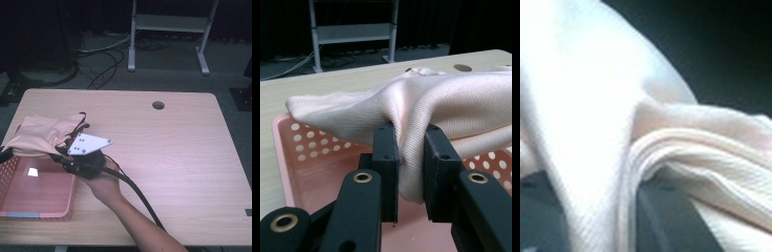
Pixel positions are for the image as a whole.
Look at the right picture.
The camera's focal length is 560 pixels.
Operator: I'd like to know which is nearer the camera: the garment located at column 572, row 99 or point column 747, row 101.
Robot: I'd say the garment located at column 572, row 99.
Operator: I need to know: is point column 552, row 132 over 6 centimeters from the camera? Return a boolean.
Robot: True
